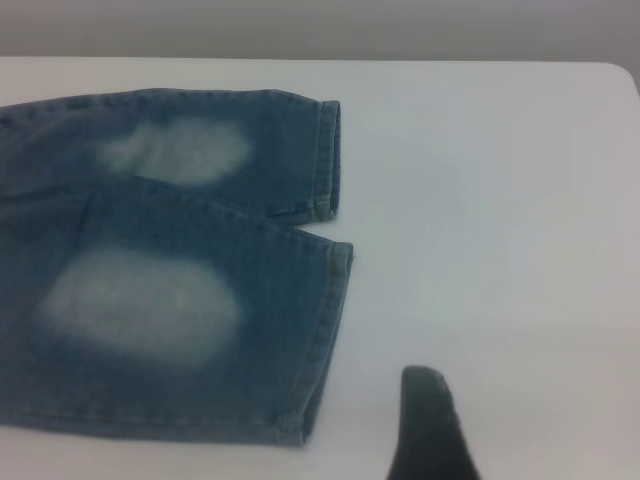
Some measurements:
What is the distance between the camera and the leg at 180,320, in centimetres?

49.9

Camera-to-spot at pixel 320,50 range, in centimetres?

80.9

What's the range from the camera to the spot at pixel 220,94, in centimetres?

68.7

I'd like to know the distance between the leg at 180,320 and the spot at pixel 352,422. [centimetres]

16.2

Depth estimate for the spot at pixel 572,212, please. [centimetres]

55.8

How far does the camera sit from the spot at pixel 389,446, in centimetres?

43.1

how far is the spot at pixel 389,446 from the spot at pixel 520,289 in real life
[centimetres]

17.6

